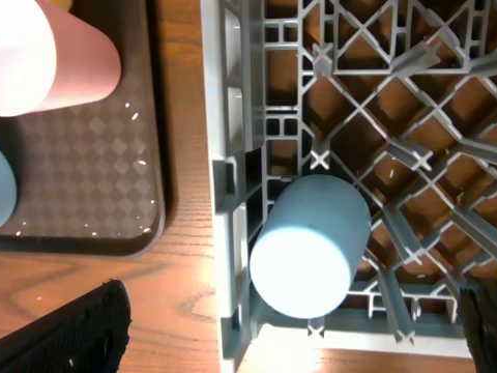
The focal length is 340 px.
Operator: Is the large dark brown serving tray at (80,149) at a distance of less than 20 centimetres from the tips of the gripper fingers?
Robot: No.
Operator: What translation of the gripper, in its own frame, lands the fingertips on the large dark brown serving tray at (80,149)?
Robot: Left: 18.4 centimetres / down: 2.2 centimetres / forward: 20.6 centimetres.
